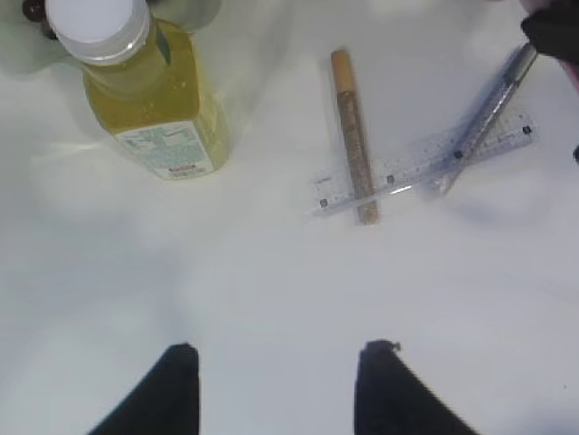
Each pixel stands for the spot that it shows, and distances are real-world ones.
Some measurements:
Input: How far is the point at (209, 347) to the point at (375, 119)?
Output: 20.4 cm
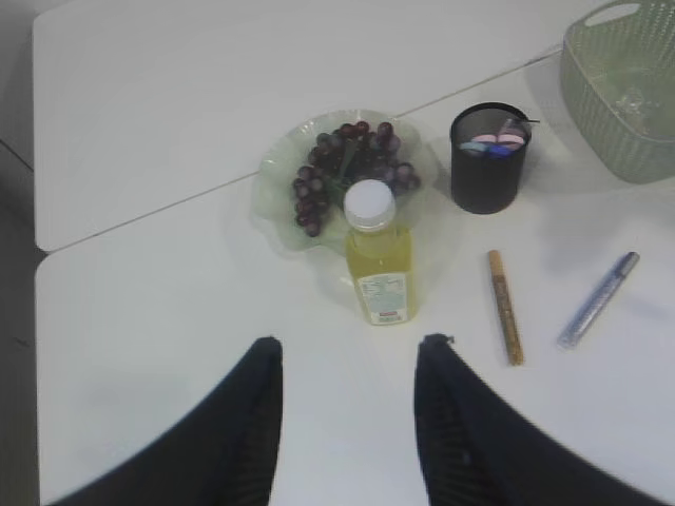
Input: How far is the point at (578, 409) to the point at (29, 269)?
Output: 134.1 cm
